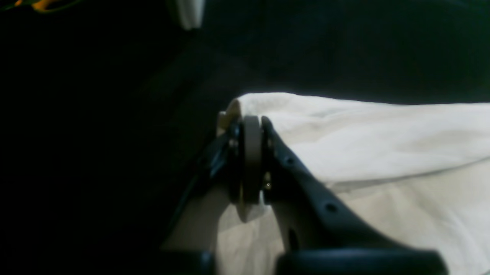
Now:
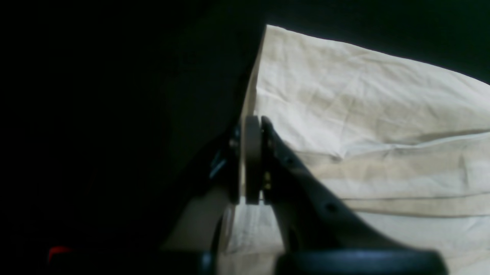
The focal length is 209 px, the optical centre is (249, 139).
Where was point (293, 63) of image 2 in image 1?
hidden
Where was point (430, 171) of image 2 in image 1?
hidden
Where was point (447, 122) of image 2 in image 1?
[407, 210]
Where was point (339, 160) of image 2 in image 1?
hidden
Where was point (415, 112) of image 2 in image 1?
[376, 203]
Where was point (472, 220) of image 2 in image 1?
out of view
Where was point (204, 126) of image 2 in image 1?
hidden
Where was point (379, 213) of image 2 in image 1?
out of view
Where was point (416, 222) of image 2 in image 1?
out of view
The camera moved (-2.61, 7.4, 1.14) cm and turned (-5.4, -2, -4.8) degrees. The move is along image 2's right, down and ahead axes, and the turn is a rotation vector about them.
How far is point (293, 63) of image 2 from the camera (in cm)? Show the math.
Match in image 1: hidden, so can't triangulate
Depth ≈ 18.7 cm
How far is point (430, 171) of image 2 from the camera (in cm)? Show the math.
Match in image 1: hidden, so can't triangulate
Depth ≈ 17.0 cm
